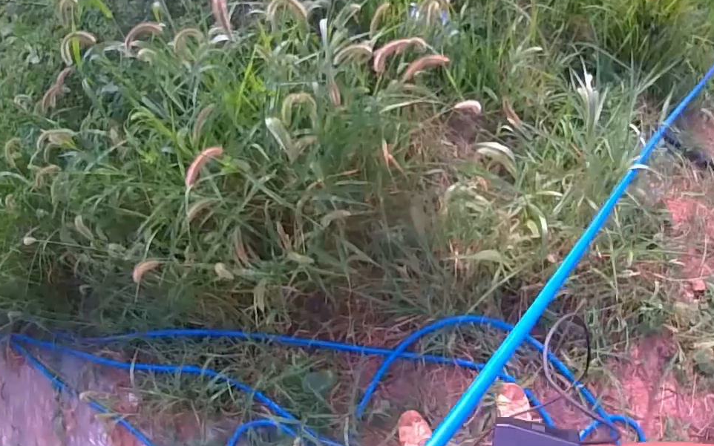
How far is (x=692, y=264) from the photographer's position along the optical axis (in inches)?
51.77

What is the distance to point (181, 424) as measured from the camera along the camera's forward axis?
55.49 inches

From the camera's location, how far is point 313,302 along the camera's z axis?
1.392 m

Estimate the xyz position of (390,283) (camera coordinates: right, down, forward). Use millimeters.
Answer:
(90, 163, 1229)

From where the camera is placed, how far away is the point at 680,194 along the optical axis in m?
1.483

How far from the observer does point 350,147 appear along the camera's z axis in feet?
3.783

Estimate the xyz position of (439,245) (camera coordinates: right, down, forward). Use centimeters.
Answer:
(23.3, 6.4, 127.4)

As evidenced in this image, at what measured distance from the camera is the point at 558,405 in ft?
3.875

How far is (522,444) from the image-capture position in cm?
29.9

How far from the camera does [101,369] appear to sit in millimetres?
1509

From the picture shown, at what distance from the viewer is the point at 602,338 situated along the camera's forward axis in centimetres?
120.1

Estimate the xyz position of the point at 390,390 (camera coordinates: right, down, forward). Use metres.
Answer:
(0.086, 0.480, 1.264)
